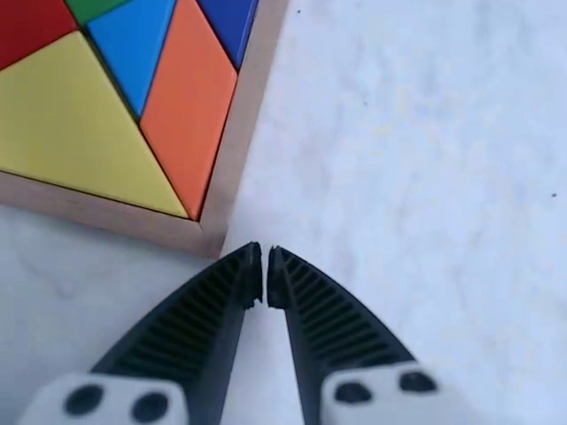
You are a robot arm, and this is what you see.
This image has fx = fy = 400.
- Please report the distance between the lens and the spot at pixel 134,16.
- Roughly 127 millimetres.
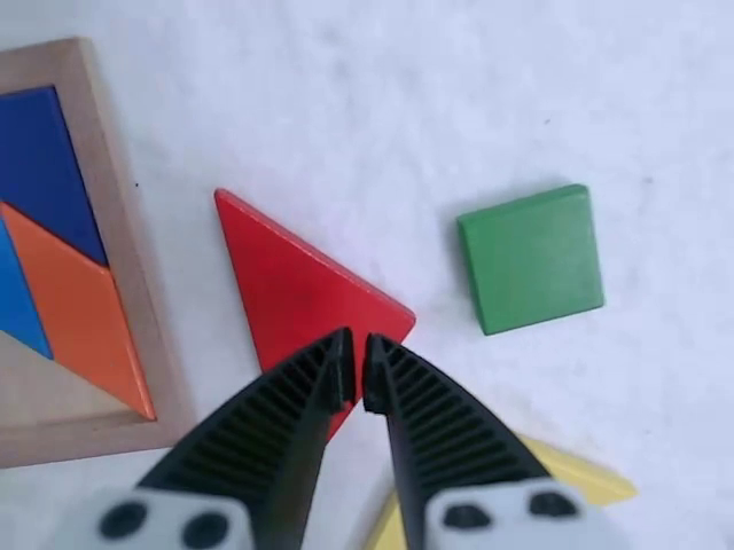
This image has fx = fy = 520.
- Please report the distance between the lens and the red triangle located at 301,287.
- Roughly 149 millimetres.
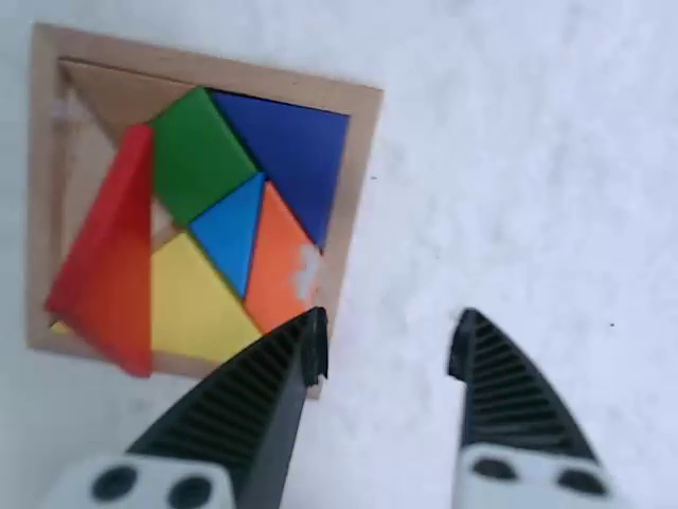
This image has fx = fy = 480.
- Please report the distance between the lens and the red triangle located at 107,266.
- Roughly 147 millimetres.
